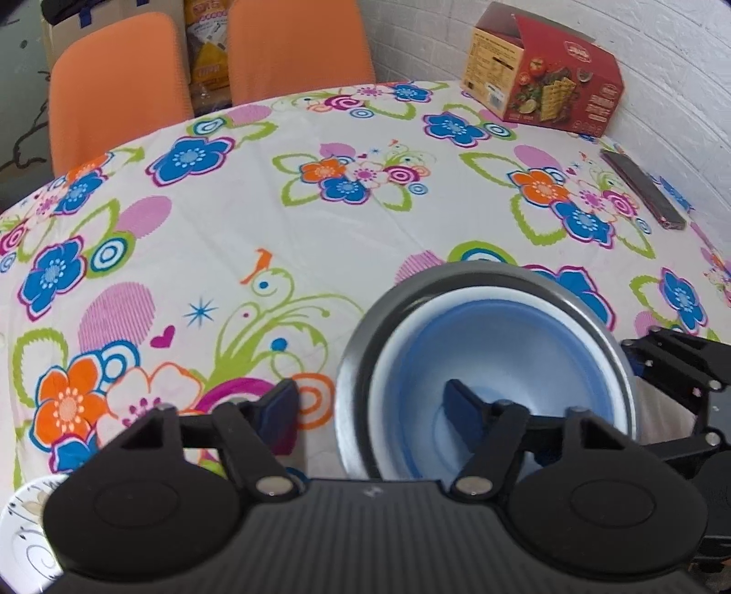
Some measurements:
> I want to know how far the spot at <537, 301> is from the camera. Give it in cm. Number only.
14.6
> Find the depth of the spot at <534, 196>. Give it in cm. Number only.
29.1
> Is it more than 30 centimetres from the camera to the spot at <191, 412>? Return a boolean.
False
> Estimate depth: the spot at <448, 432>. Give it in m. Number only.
0.141
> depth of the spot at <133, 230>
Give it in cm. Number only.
21.4
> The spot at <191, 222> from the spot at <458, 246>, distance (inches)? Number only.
7.8
